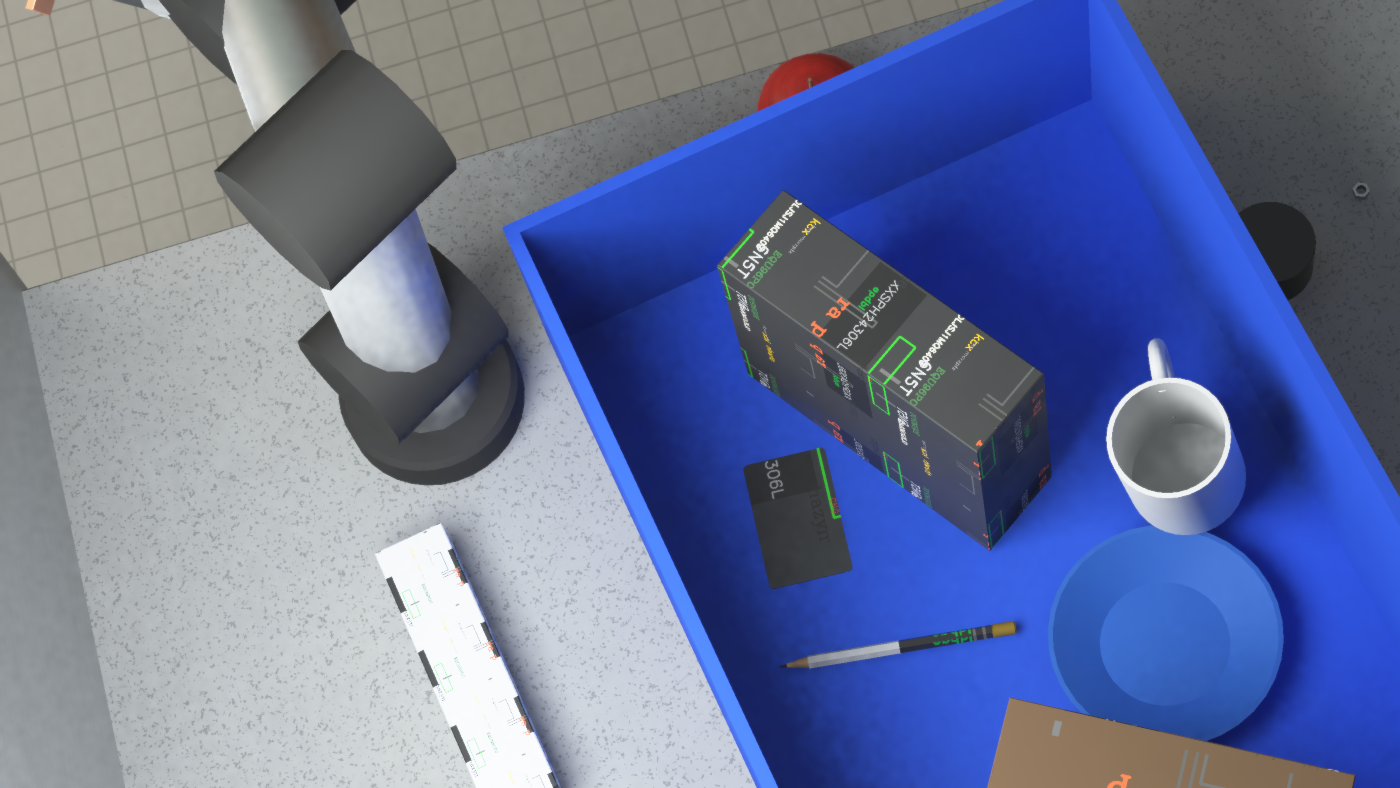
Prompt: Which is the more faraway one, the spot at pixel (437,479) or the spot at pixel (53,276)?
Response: The spot at pixel (53,276).

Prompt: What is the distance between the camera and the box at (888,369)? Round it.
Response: 2.0m.

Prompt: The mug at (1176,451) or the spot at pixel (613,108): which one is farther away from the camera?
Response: The spot at pixel (613,108).

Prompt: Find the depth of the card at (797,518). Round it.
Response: 2.2m.

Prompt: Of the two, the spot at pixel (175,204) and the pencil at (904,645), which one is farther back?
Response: The spot at pixel (175,204).

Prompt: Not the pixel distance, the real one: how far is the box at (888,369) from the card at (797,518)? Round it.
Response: 0.2m.

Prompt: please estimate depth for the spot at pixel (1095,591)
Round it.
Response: 2.1m.

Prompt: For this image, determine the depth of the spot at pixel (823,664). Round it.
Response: 2.1m.

